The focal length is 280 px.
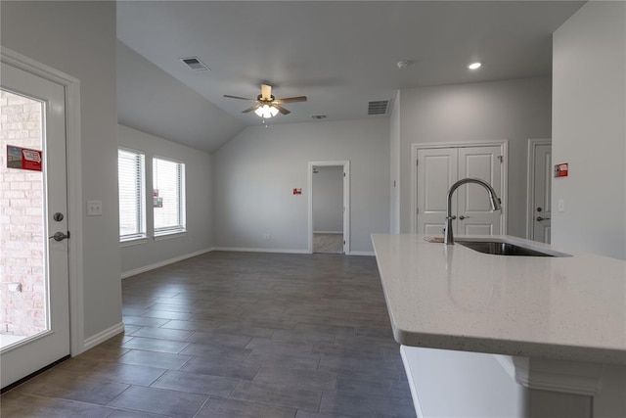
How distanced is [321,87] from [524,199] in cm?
343

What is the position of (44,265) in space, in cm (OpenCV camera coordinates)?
(-190, 40, 197)

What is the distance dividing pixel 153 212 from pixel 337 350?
4306 millimetres

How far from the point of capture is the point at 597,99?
2389 millimetres

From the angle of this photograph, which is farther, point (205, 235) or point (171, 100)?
point (205, 235)

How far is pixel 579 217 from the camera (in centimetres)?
259

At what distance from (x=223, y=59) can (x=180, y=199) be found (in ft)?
11.1

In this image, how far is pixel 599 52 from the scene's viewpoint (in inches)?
93.3

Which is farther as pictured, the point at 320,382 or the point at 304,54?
the point at 304,54

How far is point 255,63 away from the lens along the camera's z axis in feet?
11.5

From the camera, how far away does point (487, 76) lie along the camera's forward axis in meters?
3.90

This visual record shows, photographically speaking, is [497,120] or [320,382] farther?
[497,120]

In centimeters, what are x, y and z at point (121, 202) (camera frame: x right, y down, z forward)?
(-307, -11, 447)

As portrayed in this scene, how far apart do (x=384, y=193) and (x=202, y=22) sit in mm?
4444

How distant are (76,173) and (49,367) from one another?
1411 millimetres

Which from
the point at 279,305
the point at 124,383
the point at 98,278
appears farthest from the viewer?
the point at 279,305

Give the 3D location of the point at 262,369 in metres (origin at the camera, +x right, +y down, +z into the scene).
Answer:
(-0.36, 1.15, 1.99)

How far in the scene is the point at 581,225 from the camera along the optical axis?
2568mm

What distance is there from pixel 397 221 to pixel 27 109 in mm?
4388

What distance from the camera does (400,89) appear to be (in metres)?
4.31

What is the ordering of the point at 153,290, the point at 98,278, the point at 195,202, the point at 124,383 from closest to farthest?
the point at 124,383
the point at 98,278
the point at 153,290
the point at 195,202

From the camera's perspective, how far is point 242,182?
21.9 ft

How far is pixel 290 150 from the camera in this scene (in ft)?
20.9
